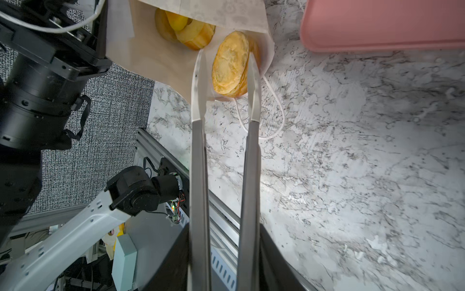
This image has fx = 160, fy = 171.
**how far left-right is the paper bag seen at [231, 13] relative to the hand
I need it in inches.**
Right 0.4 in.

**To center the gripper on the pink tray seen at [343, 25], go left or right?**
Right.

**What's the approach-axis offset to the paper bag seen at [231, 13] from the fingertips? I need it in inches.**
Approx. 7.2 in.

